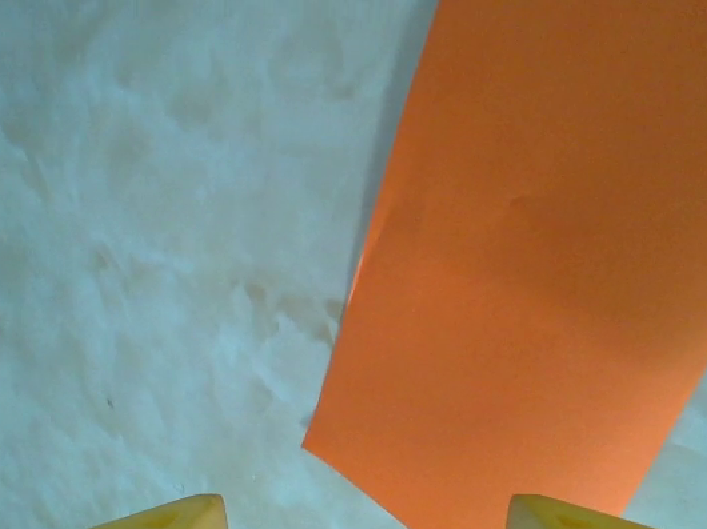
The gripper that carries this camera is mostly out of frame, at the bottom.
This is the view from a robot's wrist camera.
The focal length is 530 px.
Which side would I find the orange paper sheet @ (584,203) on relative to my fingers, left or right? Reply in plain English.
For the orange paper sheet, it's right.
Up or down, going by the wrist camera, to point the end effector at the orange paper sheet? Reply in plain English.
I'd say up.
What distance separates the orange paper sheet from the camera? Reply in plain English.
Estimated at 13.3 centimeters.
